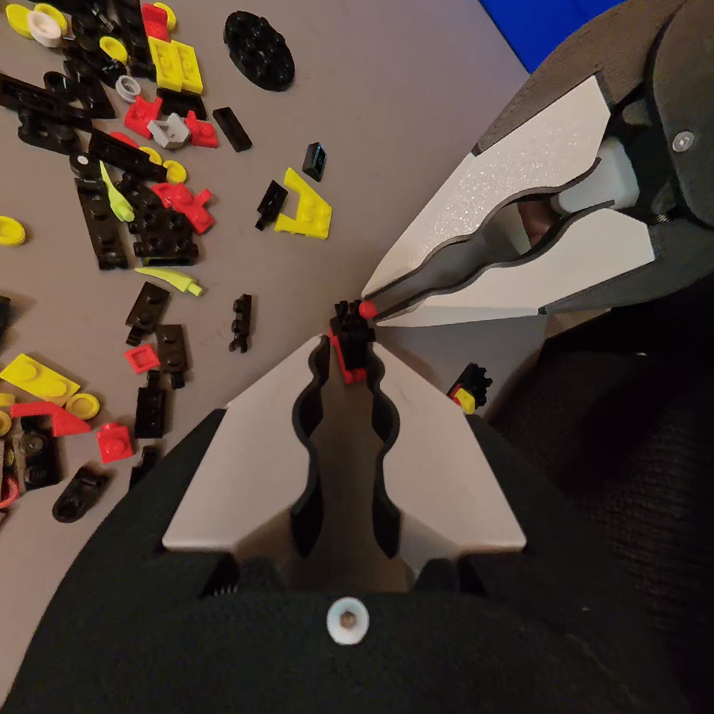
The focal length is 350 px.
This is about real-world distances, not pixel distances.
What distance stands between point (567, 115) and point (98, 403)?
0.175 metres

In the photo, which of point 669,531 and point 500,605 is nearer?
point 500,605

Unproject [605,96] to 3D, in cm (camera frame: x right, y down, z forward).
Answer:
(8.0, -8.3, 12.1)

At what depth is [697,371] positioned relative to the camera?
0.712 ft

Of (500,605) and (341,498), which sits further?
(341,498)

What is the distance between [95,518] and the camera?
102 mm

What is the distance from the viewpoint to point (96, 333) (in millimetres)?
112

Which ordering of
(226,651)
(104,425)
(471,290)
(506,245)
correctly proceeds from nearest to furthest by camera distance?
(226,651), (104,425), (471,290), (506,245)

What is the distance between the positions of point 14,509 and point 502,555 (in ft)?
0.402

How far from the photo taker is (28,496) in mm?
95

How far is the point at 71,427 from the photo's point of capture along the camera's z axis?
0.096m

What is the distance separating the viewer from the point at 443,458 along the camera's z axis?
0.264 feet

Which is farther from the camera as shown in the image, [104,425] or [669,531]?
[669,531]

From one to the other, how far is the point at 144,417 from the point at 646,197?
0.189 metres

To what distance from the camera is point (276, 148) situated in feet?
0.544

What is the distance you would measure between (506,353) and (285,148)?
0.183 metres

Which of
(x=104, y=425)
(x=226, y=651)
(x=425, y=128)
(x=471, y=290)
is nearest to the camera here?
(x=226, y=651)

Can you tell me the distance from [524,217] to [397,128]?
0.307 ft

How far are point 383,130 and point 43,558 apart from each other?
24.2 cm

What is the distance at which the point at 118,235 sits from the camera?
0.119 meters

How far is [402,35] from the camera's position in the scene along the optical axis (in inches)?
9.41

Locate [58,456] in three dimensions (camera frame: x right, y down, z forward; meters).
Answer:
(-0.086, 0.029, 0.100)

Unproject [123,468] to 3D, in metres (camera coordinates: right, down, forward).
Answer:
(-0.073, 0.035, 0.108)
